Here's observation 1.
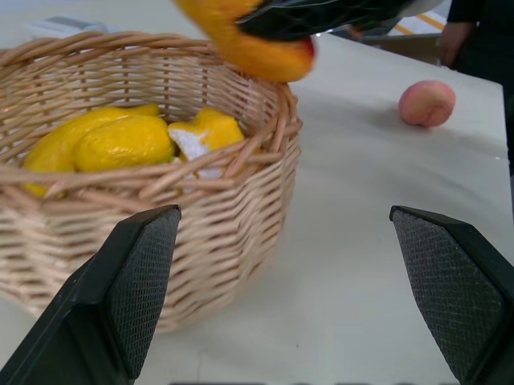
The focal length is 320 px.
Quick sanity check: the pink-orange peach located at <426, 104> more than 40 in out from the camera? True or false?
false

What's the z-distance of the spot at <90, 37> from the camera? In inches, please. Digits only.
8.9

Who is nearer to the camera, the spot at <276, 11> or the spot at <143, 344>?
spot at <143, 344>

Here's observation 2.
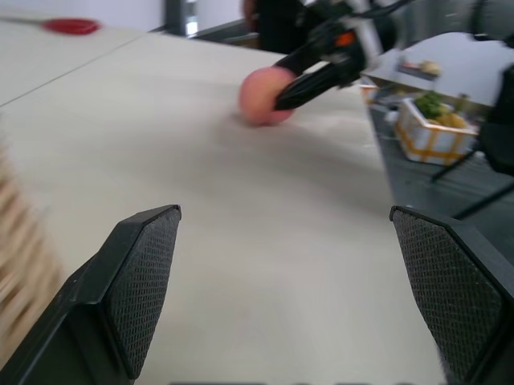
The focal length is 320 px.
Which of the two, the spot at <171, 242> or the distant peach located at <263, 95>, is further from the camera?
distant peach located at <263, 95>

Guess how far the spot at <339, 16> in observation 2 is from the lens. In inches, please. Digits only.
11.0

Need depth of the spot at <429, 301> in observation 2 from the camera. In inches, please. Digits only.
3.2

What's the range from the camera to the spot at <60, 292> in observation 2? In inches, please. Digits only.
2.4

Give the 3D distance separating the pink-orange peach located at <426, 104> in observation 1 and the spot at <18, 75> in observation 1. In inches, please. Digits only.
16.1

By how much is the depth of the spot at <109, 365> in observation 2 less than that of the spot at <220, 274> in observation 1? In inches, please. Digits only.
4.0

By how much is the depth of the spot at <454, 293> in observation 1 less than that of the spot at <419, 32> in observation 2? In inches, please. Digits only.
9.1

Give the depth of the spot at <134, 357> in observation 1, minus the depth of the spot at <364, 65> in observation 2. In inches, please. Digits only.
-8.6

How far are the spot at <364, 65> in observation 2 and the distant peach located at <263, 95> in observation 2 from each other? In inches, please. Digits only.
3.9

